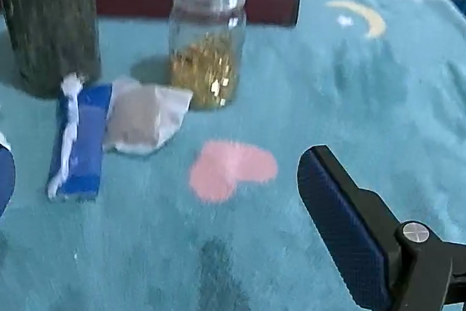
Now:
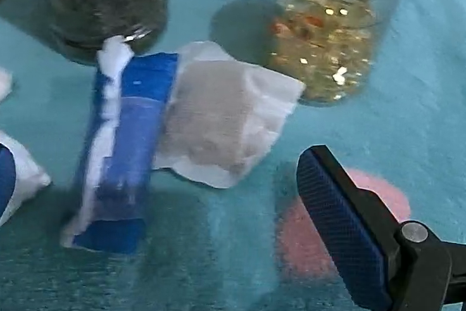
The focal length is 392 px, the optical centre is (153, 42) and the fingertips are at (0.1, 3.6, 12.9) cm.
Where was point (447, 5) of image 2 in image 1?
[299, 47]
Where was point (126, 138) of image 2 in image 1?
[85, 129]
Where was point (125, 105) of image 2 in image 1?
[81, 112]
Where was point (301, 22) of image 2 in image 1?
[185, 55]
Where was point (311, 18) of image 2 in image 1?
[193, 55]
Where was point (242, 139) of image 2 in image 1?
[156, 127]
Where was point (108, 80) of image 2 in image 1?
[69, 98]
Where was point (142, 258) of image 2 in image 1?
[102, 200]
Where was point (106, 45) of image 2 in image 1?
[65, 80]
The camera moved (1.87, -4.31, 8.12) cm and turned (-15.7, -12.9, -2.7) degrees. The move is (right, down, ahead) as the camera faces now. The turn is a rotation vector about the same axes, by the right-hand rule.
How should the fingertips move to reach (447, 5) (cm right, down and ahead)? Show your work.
Match in image 1: (299, 47)
Lens distortion: too large to triangulate
Depth: about 16.1 cm
Right of the camera: about 15.3 cm
Down from the camera: about -1.9 cm
From the fingertips = (right, down, depth) - fingertips = (15.3, -1.9, 16.1) - (0.1, 3.6, 12.9) = (15.2, -5.5, 3.2) cm
Between the fingers? no
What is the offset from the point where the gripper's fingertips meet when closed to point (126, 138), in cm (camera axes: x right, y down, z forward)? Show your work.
Match in image 1: (85, 129)
Lens distortion: small
With the camera's turn undone = (85, 129) rotated by (15.7, 12.9, 2.7) degrees = (174, 18)
Shift in y = 18 - 138 = -120 px
Pixels from centre = 18 - 42 = -24 px
Depth = (focal length * move down - pixels from centre * move ahead) / shift = (392 * (-4.31) - (-24) * 8.12) / (-120) = (-1689.52 - (-194.88)) / (-120) = -1494.64 / (-120) = 12.5 cm
Right of the camera = (x - centre x) * depth / focal length = (126 - 153) * 12.5 / 392 = -0.9 cm
Down from the camera = (y - centre y) * depth / focal length = (138 - 42) * 12.5 / 392 = 3.1 cm
From the fingertips = (right, down, depth) - fingertips = (-0.9, 3.1, 12.5) - (0.1, 3.6, 12.9) = (-1.0, -0.5, -0.4) cm
Between the fingers? yes
